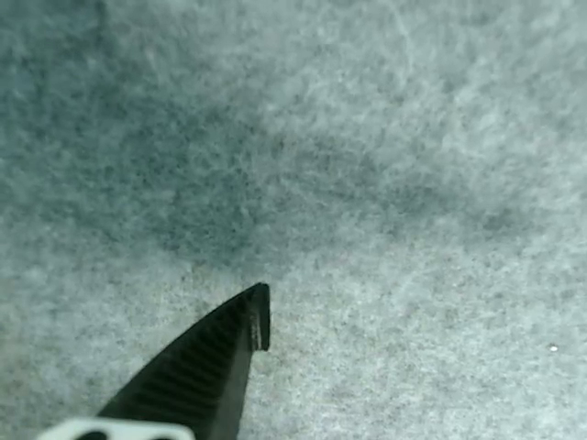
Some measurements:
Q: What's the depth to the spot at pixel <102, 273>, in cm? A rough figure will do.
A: 13 cm
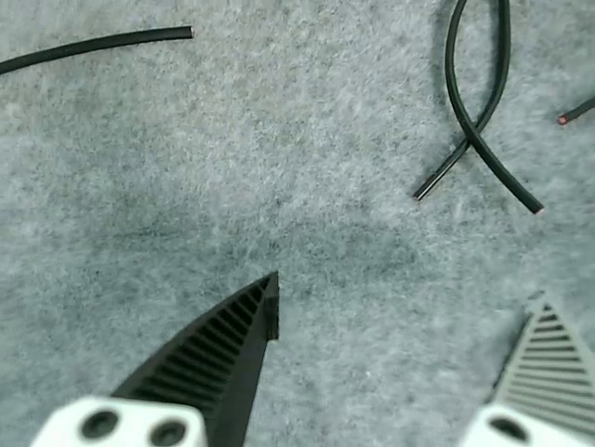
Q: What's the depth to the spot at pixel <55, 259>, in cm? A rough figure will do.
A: 19 cm
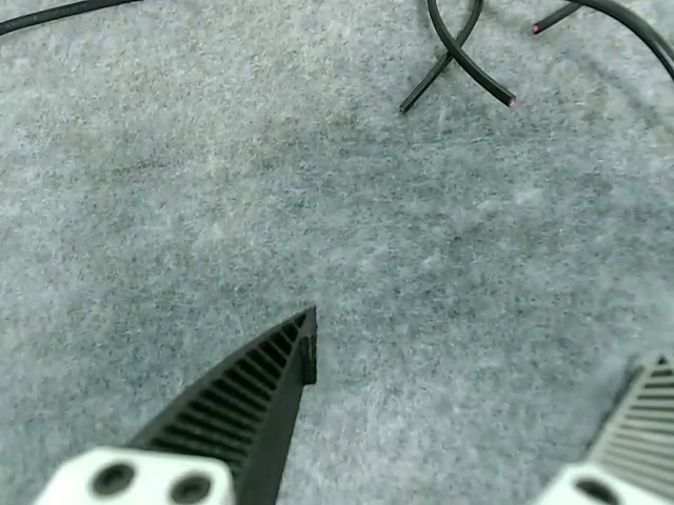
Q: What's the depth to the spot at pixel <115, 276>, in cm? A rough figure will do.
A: 20 cm
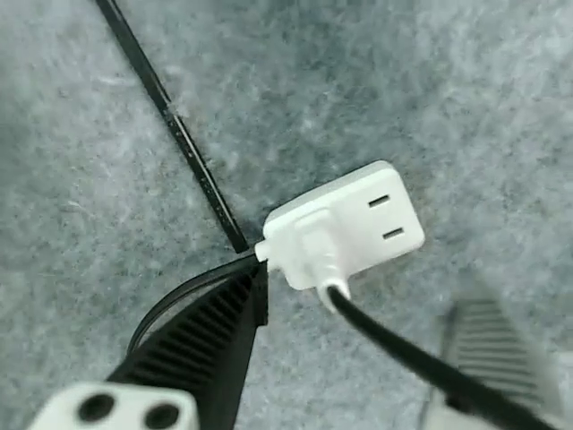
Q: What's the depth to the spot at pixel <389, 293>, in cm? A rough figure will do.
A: 16 cm
